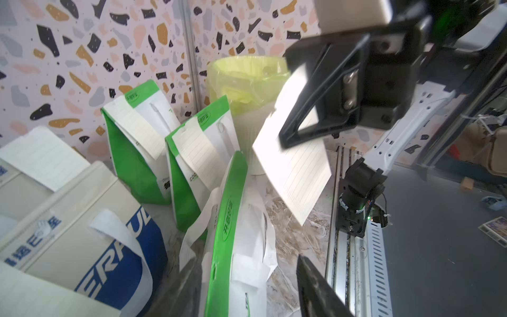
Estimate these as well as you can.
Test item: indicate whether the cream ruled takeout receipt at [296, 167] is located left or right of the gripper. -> Right
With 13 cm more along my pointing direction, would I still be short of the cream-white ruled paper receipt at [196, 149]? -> Yes
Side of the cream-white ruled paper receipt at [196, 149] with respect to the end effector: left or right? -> Left
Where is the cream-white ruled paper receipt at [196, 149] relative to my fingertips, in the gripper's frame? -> Left by 9.6 cm, down by 3.0 cm and forward by 23.0 cm
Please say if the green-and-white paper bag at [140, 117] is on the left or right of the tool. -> Left
